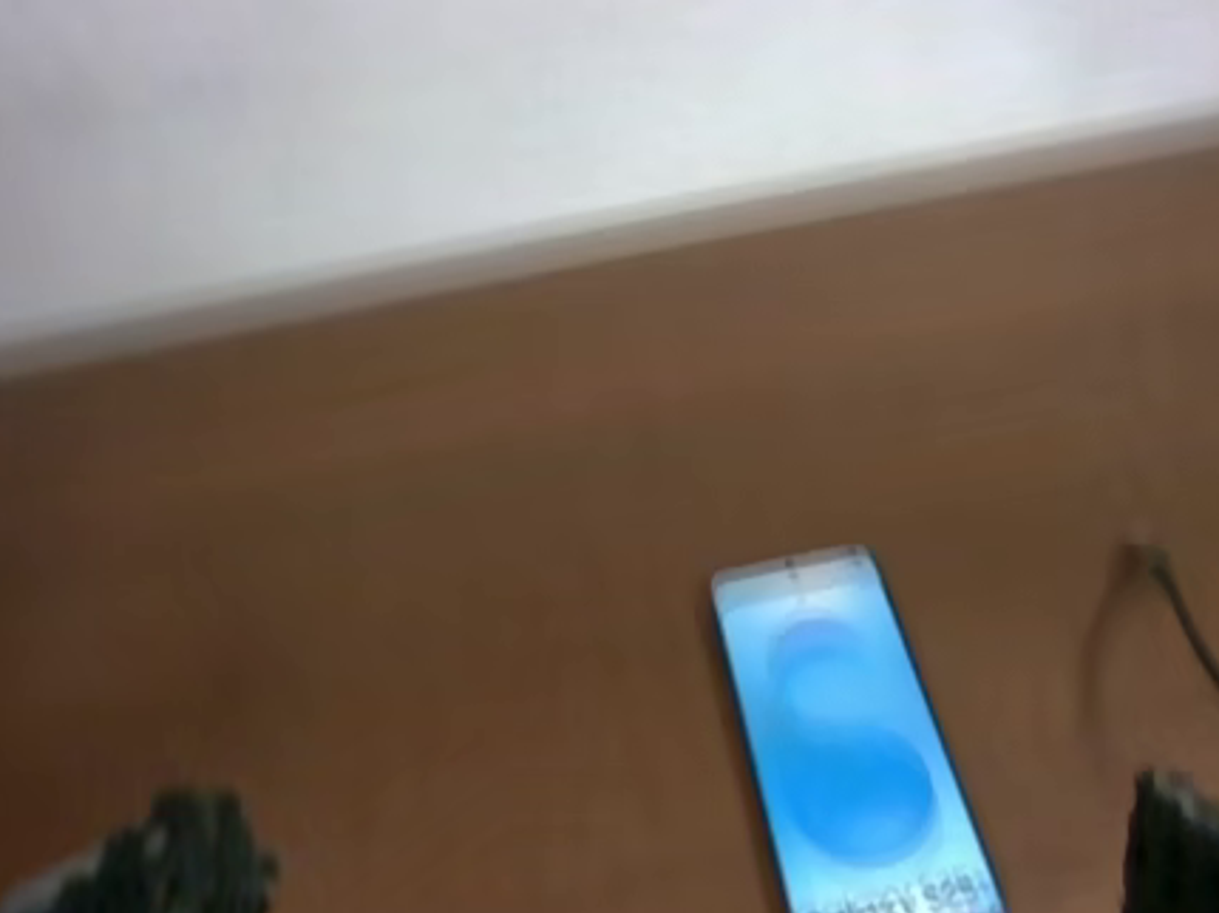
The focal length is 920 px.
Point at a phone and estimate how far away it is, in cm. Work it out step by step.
Location: (894, 891)
Edge pixels: (757, 787), (941, 740)
Size in pixels = √((941 − 757)² + (787 − 740)²) = 190 px
Real size ≈ 7.5 cm
Distance = focal length × real size ÷ size in pixels = 920 × 7.5 ÷ 190 = 36.3 cm
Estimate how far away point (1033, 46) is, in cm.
54.7
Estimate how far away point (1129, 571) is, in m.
0.41
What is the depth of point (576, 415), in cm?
48.6
